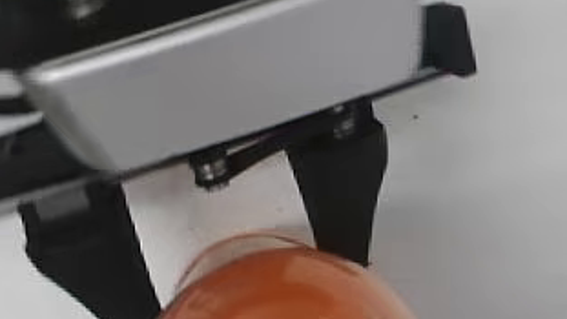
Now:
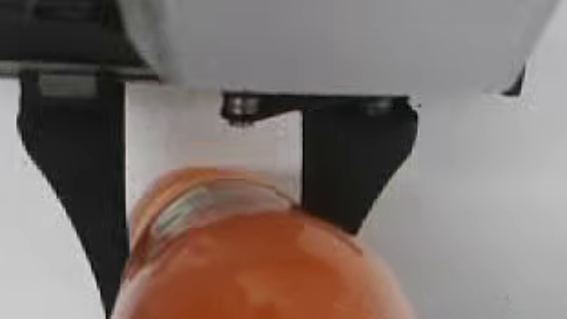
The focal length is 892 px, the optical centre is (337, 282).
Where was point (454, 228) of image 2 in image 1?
[477, 223]
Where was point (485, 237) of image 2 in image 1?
[510, 222]
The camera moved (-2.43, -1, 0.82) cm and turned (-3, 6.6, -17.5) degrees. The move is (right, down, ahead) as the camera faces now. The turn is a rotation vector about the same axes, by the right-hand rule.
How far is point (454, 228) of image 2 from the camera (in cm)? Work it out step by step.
Match in image 1: (477, 223)
Lens distortion: small
With the camera's turn undone = (477, 223) rotated by (3, -6.6, 17.5) degrees = (393, 207)
Parallax in x = 393 - 454 = -61 px
Pixels from centre = 393 - 337 = 56 px
Depth = (focal length * move right - pixels from centre * move ahead) / parallax = (892 * (-2.43) - 56 * 0.82) / (-61) = (-2167.56 - 45.92) / (-61) = -2213.48 / (-61) = 36.3 cm
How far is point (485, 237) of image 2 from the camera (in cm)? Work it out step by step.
Match in image 1: (510, 222)
Lens distortion: small
With the camera's turn undone = (510, 222) rotated by (3, -6.6, 17.5) degrees = (424, 216)
Parallax in x = 424 - 485 = -61 px
Pixels from centre = 424 - 337 = 87 px
Depth = (focal length * move right - pixels from centre * move ahead) / parallax = (892 * (-2.43) - 87 * 0.82) / (-61) = (-2167.56 - 71.34) / (-61) = -2238.9 / (-61) = 36.7 cm
